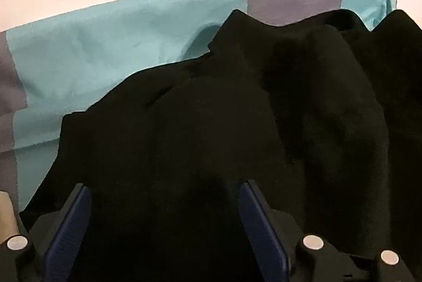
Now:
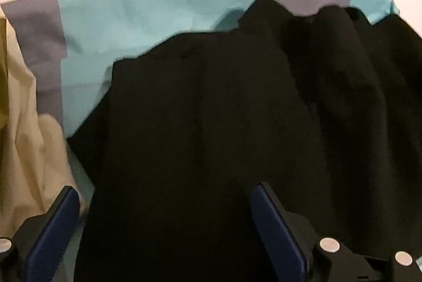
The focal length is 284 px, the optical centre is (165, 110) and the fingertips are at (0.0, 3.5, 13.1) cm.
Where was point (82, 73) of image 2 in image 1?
[36, 129]
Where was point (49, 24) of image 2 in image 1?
[2, 69]
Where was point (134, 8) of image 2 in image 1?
[92, 40]
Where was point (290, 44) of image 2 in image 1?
[270, 73]
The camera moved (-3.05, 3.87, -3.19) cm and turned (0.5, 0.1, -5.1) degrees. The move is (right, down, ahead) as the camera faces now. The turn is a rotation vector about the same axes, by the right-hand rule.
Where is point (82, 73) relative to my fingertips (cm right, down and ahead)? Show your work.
Same point in image 1: (36, 129)
Lens distortion: too large to triangulate
Depth by eye ≈ 23.8 cm
Right of the camera ≈ -7.2 cm
Down from the camera ≈ -3.2 cm
Offset = (right, down, depth) − fingertips = (-7.2, -3.2, 23.8) − (0.0, 3.5, 13.1) = (-7.2, -6.7, 10.7) cm
Between the fingers? no
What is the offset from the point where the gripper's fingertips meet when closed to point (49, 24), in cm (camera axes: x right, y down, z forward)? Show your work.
Same point in image 1: (2, 69)
Lens distortion: too large to triangulate
Depth by eye ≈ 26.8 cm
Right of the camera ≈ -12.1 cm
Down from the camera ≈ -9.0 cm
Offset = (right, down, depth) − fingertips = (-12.1, -9.0, 26.8) − (0.0, 3.5, 13.1) = (-12.1, -12.5, 13.7) cm
Between the fingers? no
